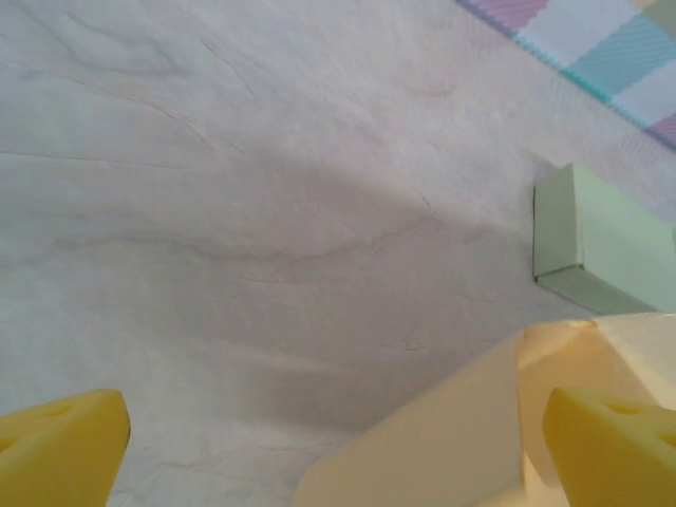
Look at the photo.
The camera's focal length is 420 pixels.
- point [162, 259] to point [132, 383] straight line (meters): 0.063
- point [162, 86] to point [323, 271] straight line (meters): 0.150
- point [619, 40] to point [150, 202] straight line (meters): 0.550
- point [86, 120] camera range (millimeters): 222
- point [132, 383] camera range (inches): 7.7
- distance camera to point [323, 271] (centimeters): 26.0
